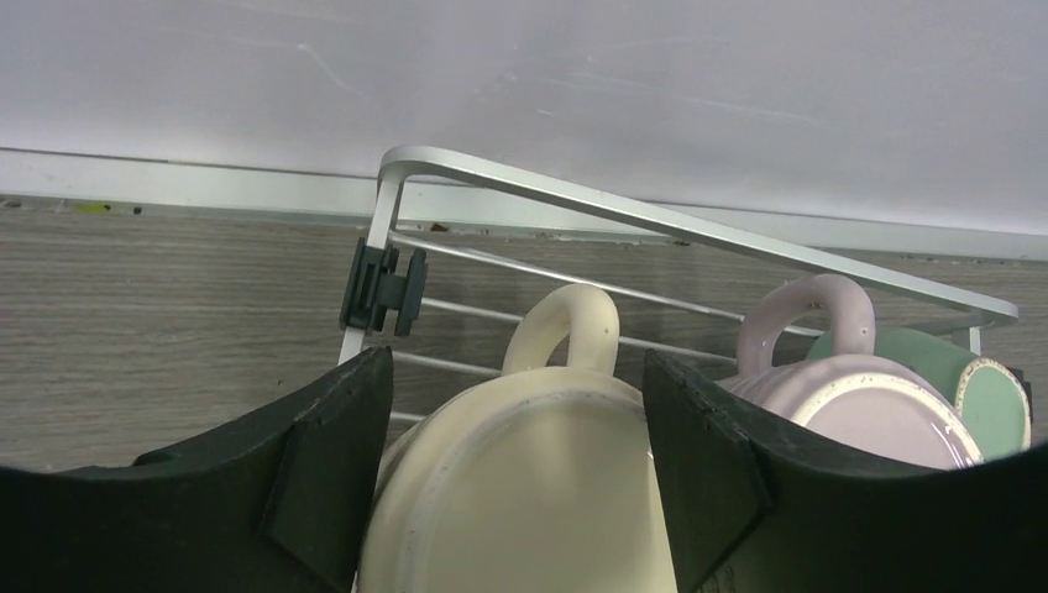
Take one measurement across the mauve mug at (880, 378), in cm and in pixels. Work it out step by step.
Physical size ≈ 8.4 cm
Edges: (748, 316), (955, 413)
Apparent size = √((955 − 748)² + (413 − 316)²) = 229 px
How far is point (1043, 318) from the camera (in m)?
0.393
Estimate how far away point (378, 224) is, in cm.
19.8
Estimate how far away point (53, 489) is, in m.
0.044
